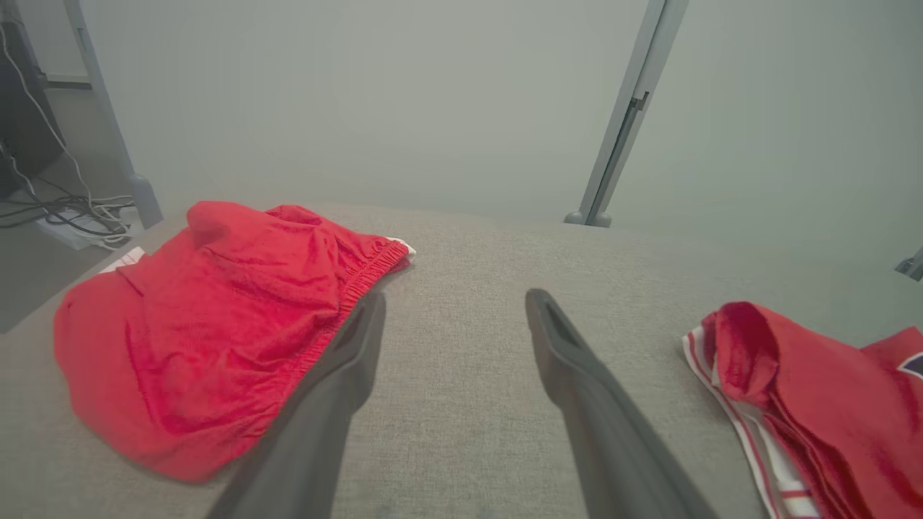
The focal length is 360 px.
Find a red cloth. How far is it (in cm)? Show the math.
Location: (193, 332)
Edge pixels: (103, 438), (296, 207)
Size in the image = √((296 − 103)² + (438 − 207)²) = 301 px
True size ≈ 18.4 cm
Depth = focal length × true size ÷ size in the image = 360 × 18.4 ÷ 301 = 22.0 cm
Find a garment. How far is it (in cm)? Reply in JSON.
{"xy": [818, 397], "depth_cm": 19.9}
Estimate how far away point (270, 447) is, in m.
0.060
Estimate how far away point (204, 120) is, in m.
0.675
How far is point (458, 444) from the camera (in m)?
0.193
